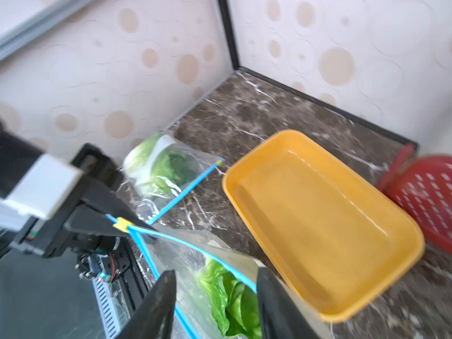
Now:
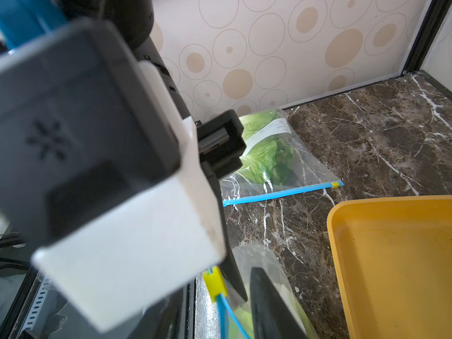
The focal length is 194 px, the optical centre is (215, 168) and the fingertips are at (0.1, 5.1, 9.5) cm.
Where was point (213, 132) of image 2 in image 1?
[82, 160]
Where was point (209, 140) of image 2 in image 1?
[83, 166]
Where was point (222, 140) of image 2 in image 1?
[92, 161]
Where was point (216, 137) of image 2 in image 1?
[86, 162]
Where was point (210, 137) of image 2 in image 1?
[83, 164]
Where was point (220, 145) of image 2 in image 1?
[94, 165]
